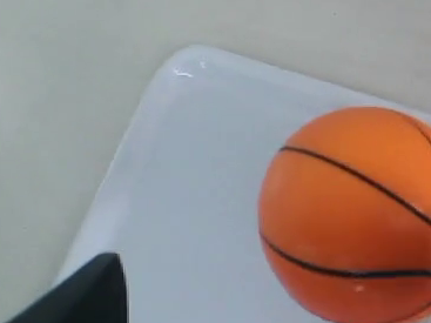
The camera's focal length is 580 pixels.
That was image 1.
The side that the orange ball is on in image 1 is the right.
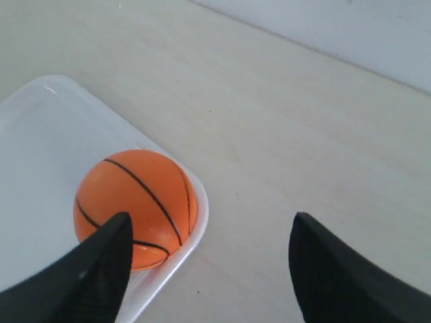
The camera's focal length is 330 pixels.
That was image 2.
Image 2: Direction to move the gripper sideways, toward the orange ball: left.
